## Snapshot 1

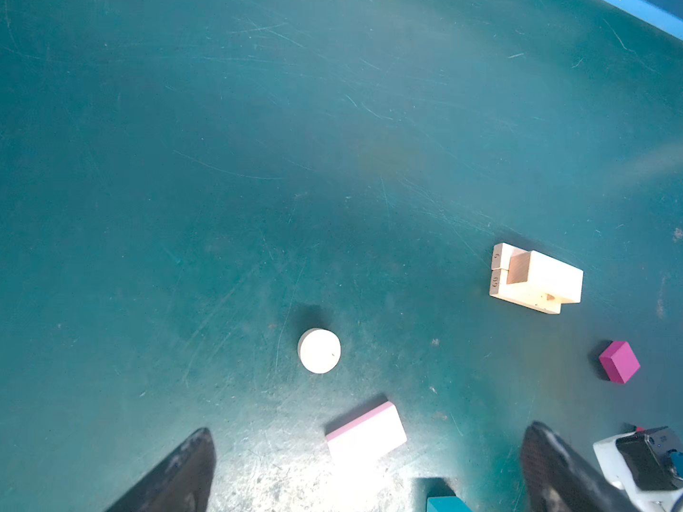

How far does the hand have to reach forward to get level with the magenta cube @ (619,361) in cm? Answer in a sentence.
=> Only counting the approach direction, the magenta cube @ (619,361) is forward of the fingertip plane by 18.9cm.
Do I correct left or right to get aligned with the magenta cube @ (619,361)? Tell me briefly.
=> The magenta cube @ (619,361) is positioned to the gripper's right.
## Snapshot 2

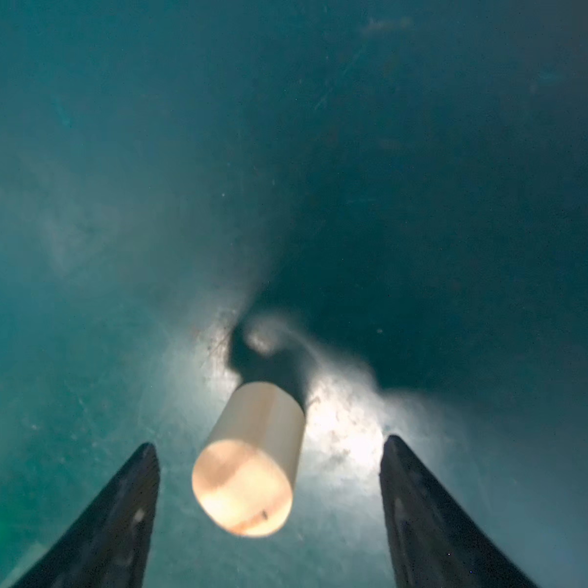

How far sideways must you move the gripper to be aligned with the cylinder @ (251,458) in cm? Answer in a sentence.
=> The lateral move that lines the hand up with the cylinder @ (251,458) is 0.2cm left.
